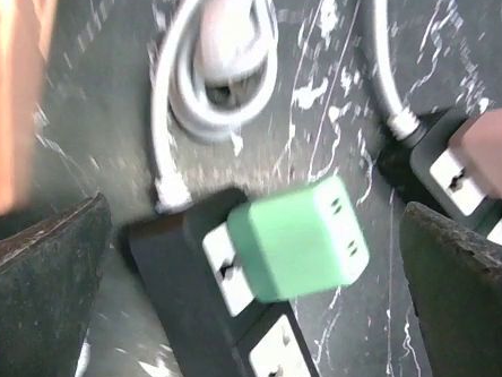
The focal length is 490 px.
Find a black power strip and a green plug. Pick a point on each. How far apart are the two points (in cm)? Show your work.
Black power strip: at (241, 352), depth ≈ 19.0 cm
Green plug: at (297, 239), depth ≈ 19.0 cm
Difference in the image plane ≈ 4.9 cm
Depth difference = 19.0 - 19.0 = 0.0 cm
Total distance = √(difference in the image plane² + depth difference²) = √(4.9² + 0.0²) = 4.9 cm
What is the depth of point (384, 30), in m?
0.265
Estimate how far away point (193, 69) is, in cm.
22.6
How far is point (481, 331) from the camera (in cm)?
9.5
